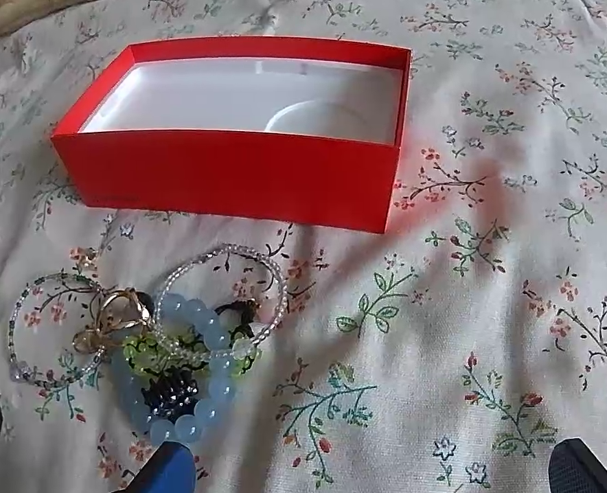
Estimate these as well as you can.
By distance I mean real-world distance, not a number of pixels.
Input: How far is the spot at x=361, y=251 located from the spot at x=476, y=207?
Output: about 7.3 cm
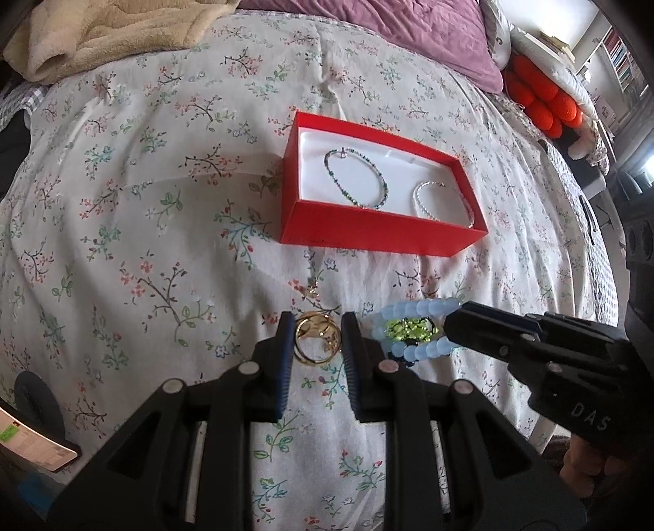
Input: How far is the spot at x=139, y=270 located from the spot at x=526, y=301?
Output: about 44.0 cm
